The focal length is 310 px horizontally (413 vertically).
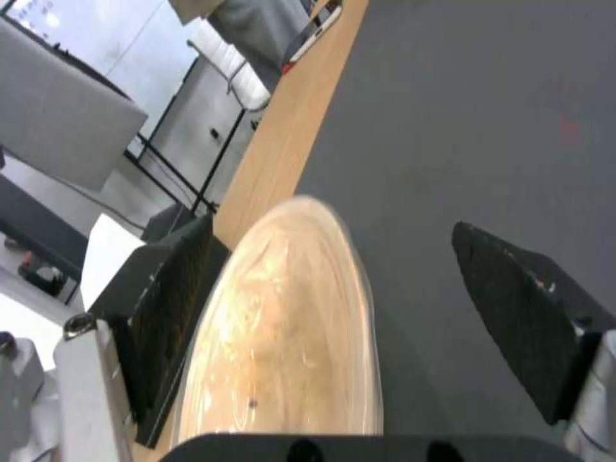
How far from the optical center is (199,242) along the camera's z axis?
0.388 ft

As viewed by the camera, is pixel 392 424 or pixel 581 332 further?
pixel 392 424

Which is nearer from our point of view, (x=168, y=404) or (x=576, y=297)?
(x=576, y=297)

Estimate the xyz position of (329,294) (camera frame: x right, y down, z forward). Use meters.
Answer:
(0.014, 0.029, 0.197)

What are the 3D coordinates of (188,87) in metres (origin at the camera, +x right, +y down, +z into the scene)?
(-1.095, -1.000, 2.866)

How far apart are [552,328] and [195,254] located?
11.1cm

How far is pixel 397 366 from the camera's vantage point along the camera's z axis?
198 mm

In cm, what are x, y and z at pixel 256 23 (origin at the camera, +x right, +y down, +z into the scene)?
(-18.9, -58.8, 116.8)

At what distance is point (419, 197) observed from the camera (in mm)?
248

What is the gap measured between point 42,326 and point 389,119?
1.527 ft

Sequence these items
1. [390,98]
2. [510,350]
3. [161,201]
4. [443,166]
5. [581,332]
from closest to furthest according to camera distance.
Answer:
1. [581,332]
2. [510,350]
3. [443,166]
4. [390,98]
5. [161,201]

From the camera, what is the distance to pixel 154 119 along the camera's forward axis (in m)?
2.488

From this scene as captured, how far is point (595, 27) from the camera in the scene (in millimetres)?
207

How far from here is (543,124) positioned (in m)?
0.202

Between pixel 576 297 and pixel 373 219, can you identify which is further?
pixel 373 219

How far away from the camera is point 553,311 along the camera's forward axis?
0.080m

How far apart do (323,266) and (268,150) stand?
1.162ft

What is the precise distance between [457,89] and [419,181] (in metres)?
0.076

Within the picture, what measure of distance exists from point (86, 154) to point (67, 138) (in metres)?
0.099

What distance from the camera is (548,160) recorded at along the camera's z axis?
18.9 centimetres

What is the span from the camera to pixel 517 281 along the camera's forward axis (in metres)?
0.092

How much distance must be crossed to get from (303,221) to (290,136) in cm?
27.9

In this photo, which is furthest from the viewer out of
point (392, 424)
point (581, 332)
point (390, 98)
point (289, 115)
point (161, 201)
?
point (161, 201)
